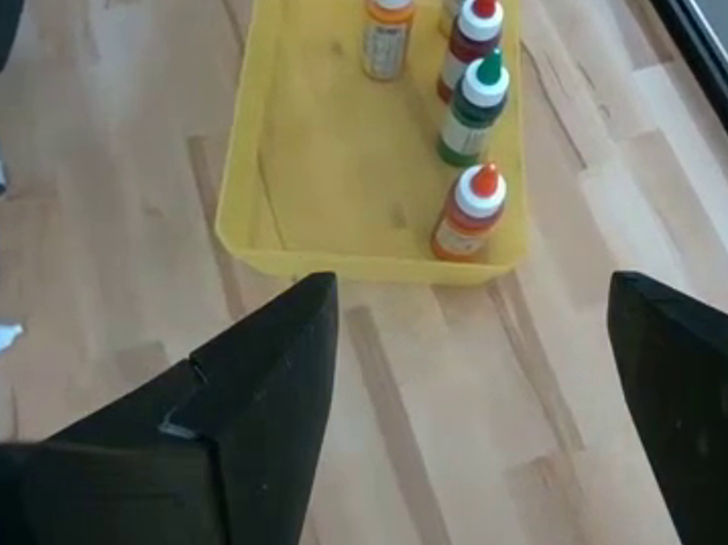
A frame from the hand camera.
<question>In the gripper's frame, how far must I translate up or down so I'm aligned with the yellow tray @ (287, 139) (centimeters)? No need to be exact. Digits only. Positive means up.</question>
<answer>-8</answer>
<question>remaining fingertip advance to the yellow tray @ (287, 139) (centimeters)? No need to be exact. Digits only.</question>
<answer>37</answer>
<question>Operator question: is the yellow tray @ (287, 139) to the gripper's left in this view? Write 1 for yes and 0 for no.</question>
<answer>1</answer>
